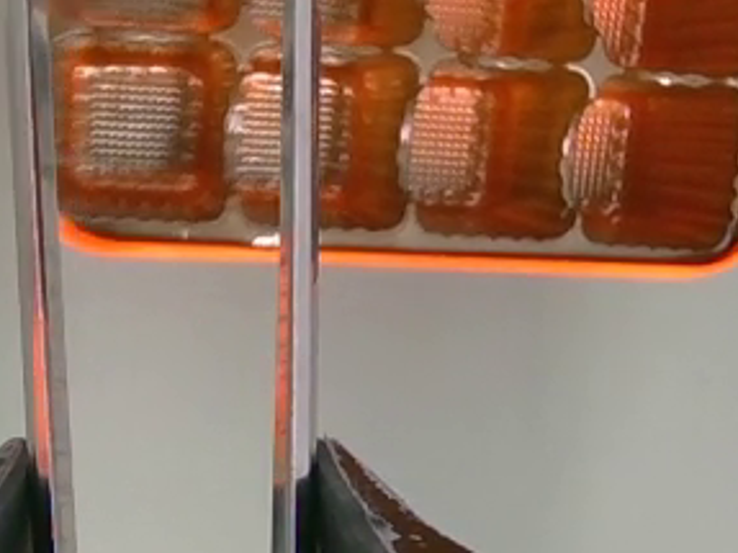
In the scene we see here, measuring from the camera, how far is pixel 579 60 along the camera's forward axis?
0.829ft

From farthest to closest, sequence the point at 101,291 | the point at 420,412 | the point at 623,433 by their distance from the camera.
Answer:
1. the point at 623,433
2. the point at 420,412
3. the point at 101,291

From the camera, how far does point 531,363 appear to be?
31.9cm

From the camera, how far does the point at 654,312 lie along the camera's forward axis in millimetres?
329

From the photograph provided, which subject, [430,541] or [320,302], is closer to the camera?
[430,541]

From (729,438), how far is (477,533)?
89mm

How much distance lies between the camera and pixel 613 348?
32.7 cm

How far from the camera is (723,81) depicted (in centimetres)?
27.0

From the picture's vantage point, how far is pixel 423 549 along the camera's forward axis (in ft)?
0.335

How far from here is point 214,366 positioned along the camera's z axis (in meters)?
0.289

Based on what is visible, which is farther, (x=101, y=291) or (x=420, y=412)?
(x=420, y=412)

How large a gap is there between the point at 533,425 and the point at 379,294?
6.7 cm

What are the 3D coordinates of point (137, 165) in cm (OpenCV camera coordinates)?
(-6.3, -3.0, 26.9)

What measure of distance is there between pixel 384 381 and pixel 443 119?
7.8cm

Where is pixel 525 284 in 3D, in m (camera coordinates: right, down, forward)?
(0.046, 0.003, 0.315)

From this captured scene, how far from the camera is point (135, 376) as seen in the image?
283mm

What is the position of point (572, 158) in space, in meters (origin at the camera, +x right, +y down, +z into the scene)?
(0.049, -0.029, 0.264)

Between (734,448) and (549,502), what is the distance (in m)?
0.065

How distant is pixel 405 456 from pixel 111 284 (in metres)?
0.104

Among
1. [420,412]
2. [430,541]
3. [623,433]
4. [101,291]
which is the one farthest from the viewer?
[623,433]

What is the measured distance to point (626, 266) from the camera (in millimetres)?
258

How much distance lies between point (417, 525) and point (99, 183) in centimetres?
18.2
